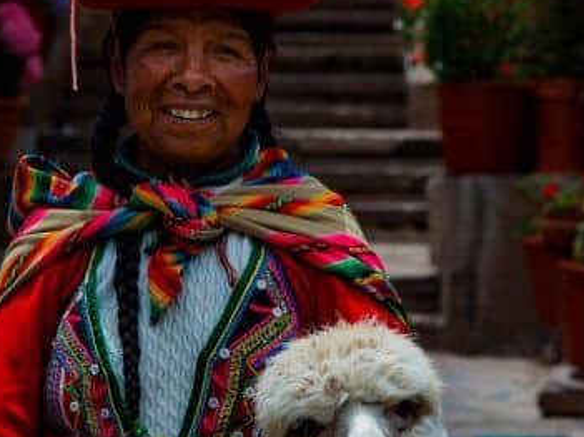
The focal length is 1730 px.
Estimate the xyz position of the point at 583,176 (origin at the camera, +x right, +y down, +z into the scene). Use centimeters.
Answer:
(162, -23, 969)

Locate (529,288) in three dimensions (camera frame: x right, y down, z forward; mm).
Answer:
(1379, 406, 10059)

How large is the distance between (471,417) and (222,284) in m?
5.91

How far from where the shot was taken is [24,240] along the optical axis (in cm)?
274

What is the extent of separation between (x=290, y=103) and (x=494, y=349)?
11.7 ft

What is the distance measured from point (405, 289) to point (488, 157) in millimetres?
939

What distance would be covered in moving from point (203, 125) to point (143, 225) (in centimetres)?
19

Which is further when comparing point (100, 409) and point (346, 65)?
point (346, 65)

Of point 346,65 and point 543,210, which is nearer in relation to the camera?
point 543,210

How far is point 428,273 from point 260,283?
309 inches

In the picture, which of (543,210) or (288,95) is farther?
(288,95)

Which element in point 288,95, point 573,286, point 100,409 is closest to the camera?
point 100,409

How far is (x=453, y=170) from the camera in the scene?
408 inches

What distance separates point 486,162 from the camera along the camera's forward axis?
1022 cm

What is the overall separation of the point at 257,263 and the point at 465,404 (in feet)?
20.4

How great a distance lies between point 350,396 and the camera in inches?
90.6

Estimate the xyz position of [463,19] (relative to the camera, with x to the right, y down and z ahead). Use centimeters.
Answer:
(101, -117, 1021)

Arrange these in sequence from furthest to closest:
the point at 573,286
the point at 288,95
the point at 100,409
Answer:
the point at 288,95
the point at 573,286
the point at 100,409

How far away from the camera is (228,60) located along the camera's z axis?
2.75 m

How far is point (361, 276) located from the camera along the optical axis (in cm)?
267

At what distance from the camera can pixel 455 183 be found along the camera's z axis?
10239mm

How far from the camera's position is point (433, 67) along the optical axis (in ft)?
34.3

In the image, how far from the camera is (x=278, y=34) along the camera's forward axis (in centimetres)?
1406
